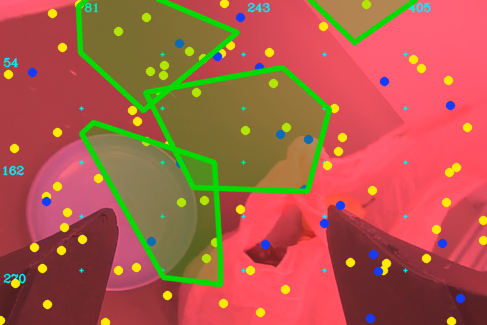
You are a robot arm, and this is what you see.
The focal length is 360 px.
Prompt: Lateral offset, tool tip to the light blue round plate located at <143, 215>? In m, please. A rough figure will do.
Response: 0.10 metres left to line up with the light blue round plate located at <143, 215>.

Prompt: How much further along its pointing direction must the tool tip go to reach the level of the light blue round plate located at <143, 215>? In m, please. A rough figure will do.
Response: Roughly 0.18 metres.

